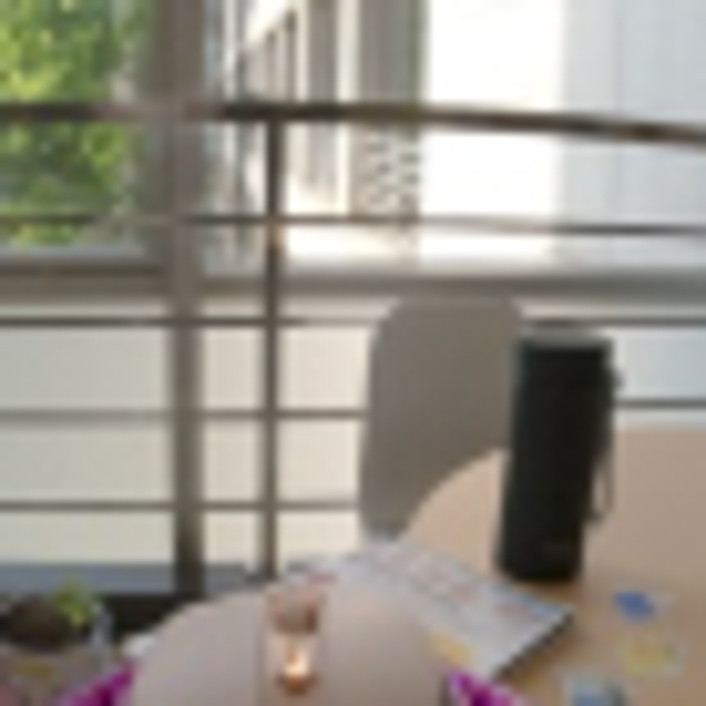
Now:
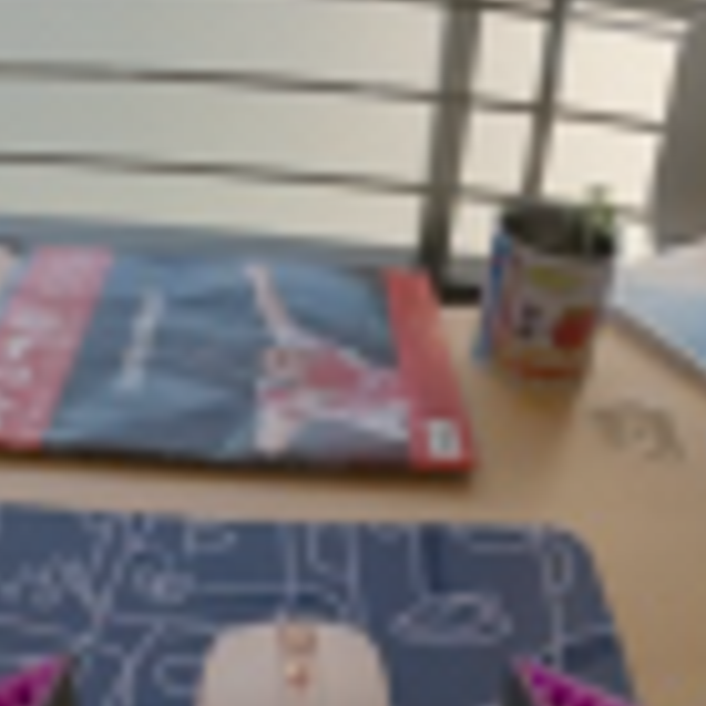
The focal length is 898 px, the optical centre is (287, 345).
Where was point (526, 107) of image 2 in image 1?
[253, 414]
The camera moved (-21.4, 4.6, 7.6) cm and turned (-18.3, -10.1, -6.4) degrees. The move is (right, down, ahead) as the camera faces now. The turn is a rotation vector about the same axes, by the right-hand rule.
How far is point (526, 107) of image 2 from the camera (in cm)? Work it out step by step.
Match in image 1: (253, 414)
Lens distortion: too large to triangulate
Depth ≈ 176.7 cm
